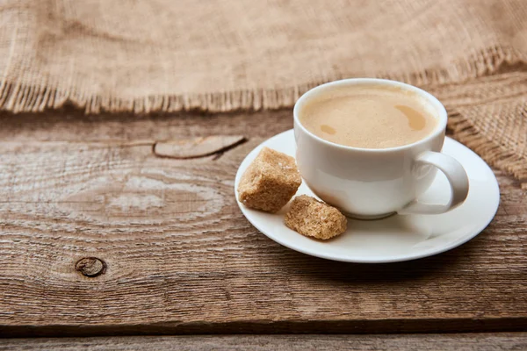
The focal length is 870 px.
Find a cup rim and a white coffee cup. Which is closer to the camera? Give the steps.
Cup rim: at (371, 82), depth ≈ 52.9 cm
White coffee cup: at (378, 168), depth ≈ 46.5 cm
Comparison: 46.5 < 52.9
Answer: white coffee cup
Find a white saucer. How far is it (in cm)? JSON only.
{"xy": [393, 227], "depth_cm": 48.4}
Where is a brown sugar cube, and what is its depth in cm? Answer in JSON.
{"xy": [269, 181], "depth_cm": 48.5}
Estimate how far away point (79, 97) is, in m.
0.66
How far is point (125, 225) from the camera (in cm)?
51.2
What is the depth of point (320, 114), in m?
0.51
